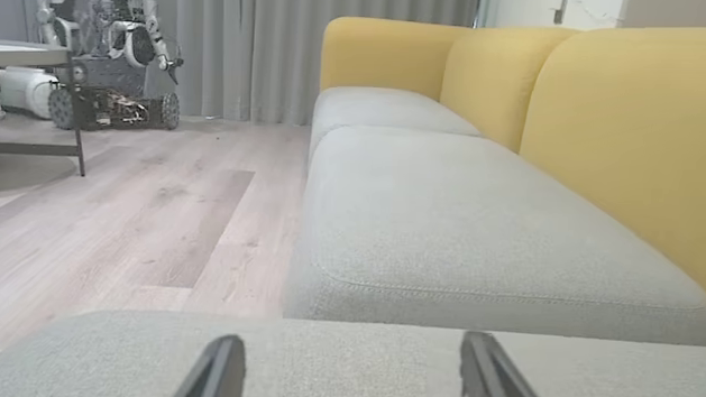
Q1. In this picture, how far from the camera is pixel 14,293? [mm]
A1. 1215 millimeters from the camera.

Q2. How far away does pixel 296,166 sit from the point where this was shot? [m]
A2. Approximately 2.652 meters.

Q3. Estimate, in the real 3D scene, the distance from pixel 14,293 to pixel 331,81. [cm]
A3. Roughly 210.4 centimeters.

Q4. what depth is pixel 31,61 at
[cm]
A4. Depth: 196.5 centimeters.

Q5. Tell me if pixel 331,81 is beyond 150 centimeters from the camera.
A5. Yes.

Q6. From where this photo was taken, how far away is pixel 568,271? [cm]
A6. It's roughly 69.6 centimeters from the lens.

